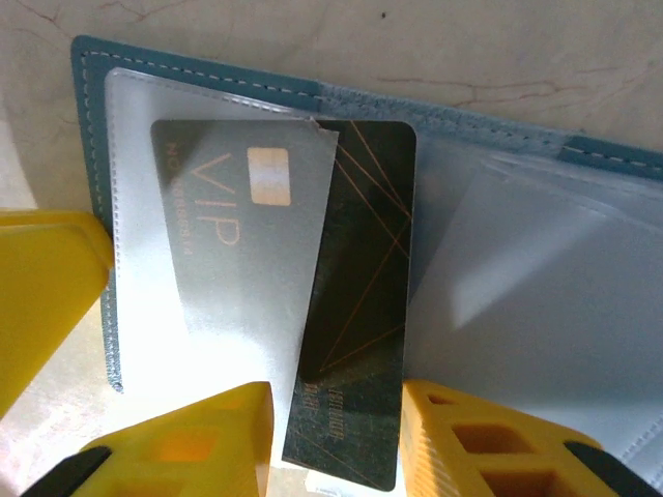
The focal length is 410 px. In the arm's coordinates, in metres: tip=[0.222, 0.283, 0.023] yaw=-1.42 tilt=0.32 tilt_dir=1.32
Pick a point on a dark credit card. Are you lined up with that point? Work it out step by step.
Dark credit card: at (358, 299)
Where the gripper would land: (334, 400)
Error right in the picture ≈ 0.005 m
Error up in the picture ≈ 0.027 m
Picture right, in the arm's axes = (cos(yaw), sin(yaw)) = (cos(-1.42), sin(-1.42)) = (0.150, -0.989)
Picture up, in the arm's axes = (-sin(yaw), cos(yaw)) = (0.989, 0.150)
Move = error right × picture right + error up × picture up = 0.005 × (0.150, -0.989) + 0.027 × (0.989, 0.150) = (0.027, -0.001) m
Target = tip + move = (0.222, 0.283) + (0.027, -0.001) = (0.249, 0.282) m
Length of the move = √(0.027² + (-0.001)²) = 0.027 m
Lined up (within 0.02 m)? 0.027 ≥ 0.02, so no
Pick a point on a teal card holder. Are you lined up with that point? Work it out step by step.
Teal card holder: at (94, 124)
Where the gripper would land: (334, 400)
Error right in the picture ≈ -0.062 m
Error up in the picture ≈ 0.061 m
Picture right, in the arm's axes = (cos(yaw), sin(yaw)) = (cos(-1.42), sin(-1.42)) = (0.150, -0.989)
Picture up, in the arm's axes = (-sin(yaw), cos(yaw)) = (0.989, 0.150)
Move = error right × picture right + error up × picture up = -0.062 × (0.150, -0.989) + 0.061 × (0.989, 0.150) = (0.051, 0.070) m
Target = tip + move = (0.222, 0.283) + (0.051, 0.070) = (0.273, 0.353) m
Length of the move = √(0.051² + 0.070²) = 0.087 m
Lined up (within 0.02 m)? 0.087 ≥ 0.02, so no
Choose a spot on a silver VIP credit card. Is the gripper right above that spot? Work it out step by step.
Silver VIP credit card: at (243, 249)
Where the gripper would land: (334, 400)
Error right in the picture ≈ -0.022 m
Error up in the picture ≈ 0.035 m
Picture right, in the arm's axes = (cos(yaw), sin(yaw)) = (cos(-1.42), sin(-1.42)) = (0.150, -0.989)
Picture up, in the arm's axes = (-sin(yaw), cos(yaw)) = (0.989, 0.150)
Move = error right × picture right + error up × picture up = -0.022 × (0.150, -0.989) + 0.035 × (0.989, 0.150) = (0.031, 0.027) m
Target = tip + move = (0.222, 0.283) + (0.031, 0.027) = (0.253, 0.310) m
Length of the move = √(0.031² + 0.027²) = 0.041 m
Lined up (within 0.02 m)? 0.041 ≥ 0.02, so no
